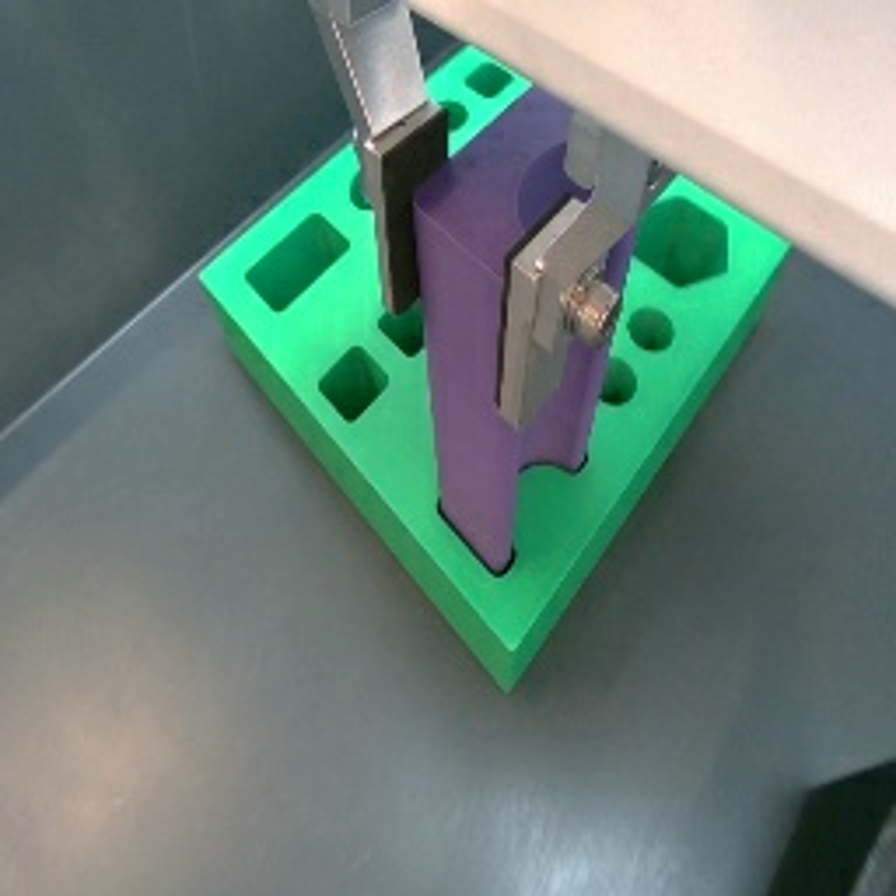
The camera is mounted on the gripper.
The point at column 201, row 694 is 0 cm above the table.
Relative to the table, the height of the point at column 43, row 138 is 9 cm.
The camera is 25 cm above the table.
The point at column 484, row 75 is 5 cm above the table.
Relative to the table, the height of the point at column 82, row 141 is 8 cm.
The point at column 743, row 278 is 5 cm above the table.
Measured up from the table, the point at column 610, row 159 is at 19 cm.
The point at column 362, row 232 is 5 cm above the table.
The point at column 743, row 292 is 5 cm above the table.
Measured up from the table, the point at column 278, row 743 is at 0 cm.
